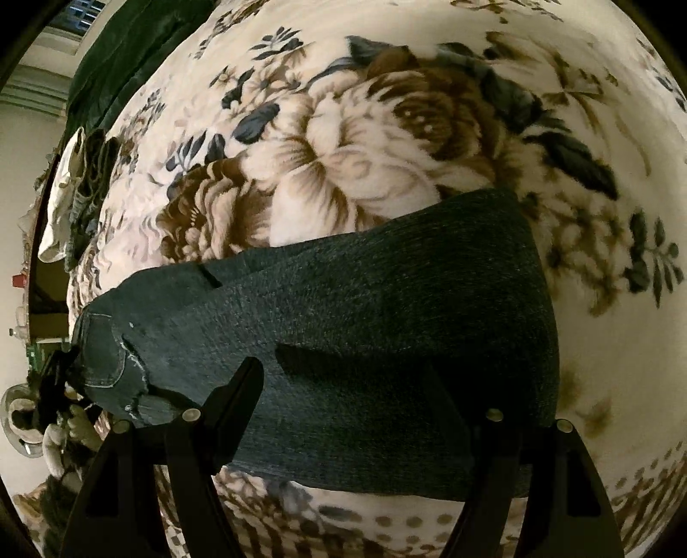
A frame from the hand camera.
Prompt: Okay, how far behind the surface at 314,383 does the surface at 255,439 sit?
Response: 0.9 inches

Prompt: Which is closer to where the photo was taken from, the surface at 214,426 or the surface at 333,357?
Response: the surface at 214,426

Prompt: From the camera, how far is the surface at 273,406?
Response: 5.8 inches

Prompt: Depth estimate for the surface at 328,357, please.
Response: 5.0 inches

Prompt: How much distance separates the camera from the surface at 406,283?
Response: 4.2 inches

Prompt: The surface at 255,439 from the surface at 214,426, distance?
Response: 4.4 inches

